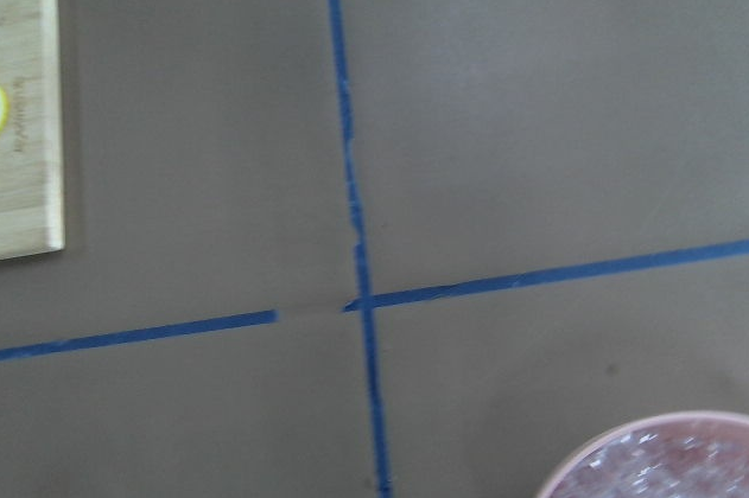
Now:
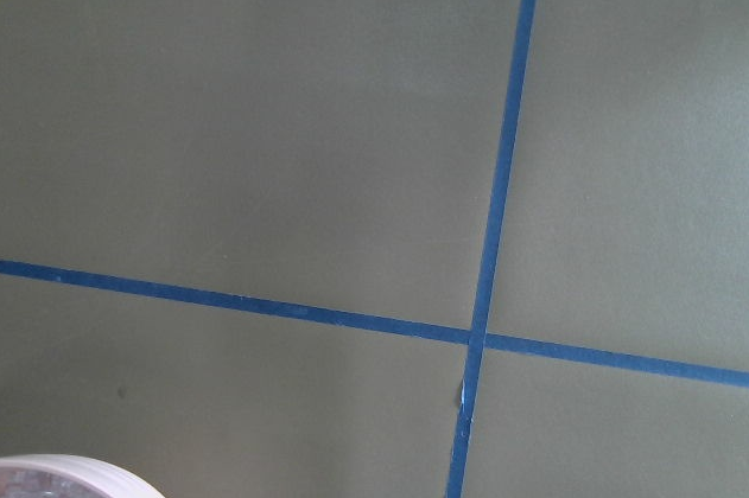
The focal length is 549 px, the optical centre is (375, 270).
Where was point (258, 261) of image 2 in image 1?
[696, 213]
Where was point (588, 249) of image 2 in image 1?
out of view
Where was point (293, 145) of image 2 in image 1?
[690, 102]
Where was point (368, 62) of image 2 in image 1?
[731, 10]
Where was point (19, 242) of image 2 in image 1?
[469, 263]
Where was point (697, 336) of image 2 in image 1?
out of view
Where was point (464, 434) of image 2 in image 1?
out of view
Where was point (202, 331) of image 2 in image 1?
[667, 291]
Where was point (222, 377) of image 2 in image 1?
[703, 328]
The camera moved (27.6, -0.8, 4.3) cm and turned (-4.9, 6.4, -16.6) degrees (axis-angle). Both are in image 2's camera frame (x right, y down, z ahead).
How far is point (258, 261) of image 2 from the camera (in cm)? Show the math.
In image 1: (696, 213)
Lens distortion: small
Without the rotation = (696, 213) rotated by (4.9, -6.4, 16.6) degrees = (630, 252)
Shift in x = 630 - 258 = 372 px
Pixels from centre = 630 - 375 = 255 px
Depth = (focal length * move right - pixels from centre * move ahead) / shift = (549 * 27.6 - 255 * 4.3) / 372 = (15152.4 - 1096.5) / 372 = 14055.9 / 372 = 37.8 cm
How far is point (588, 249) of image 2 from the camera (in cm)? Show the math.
In image 1: out of view, so can't triangulate
Estimated depth: about 37.4 cm
